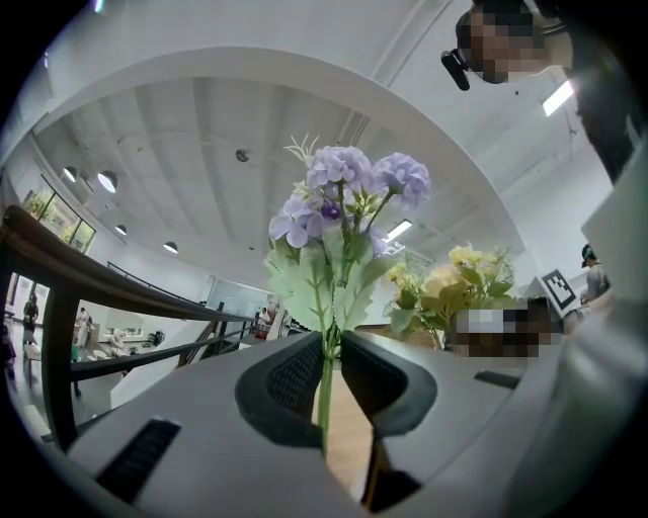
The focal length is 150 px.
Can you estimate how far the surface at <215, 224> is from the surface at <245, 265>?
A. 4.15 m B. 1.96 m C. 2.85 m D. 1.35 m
B
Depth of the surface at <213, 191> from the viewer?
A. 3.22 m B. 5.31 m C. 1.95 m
A
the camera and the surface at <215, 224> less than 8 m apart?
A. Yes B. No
A
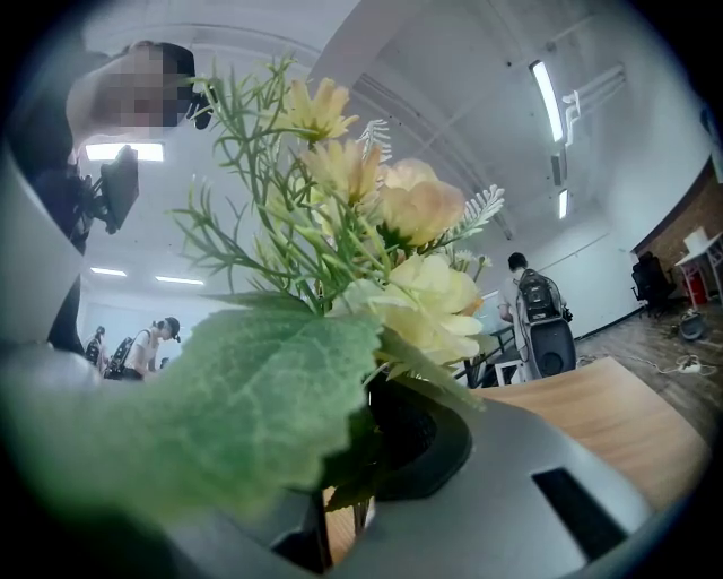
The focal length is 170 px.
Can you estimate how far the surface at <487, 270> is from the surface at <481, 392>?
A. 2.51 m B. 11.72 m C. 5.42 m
C
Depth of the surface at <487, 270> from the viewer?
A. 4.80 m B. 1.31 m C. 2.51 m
A
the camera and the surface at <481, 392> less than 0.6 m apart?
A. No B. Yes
A
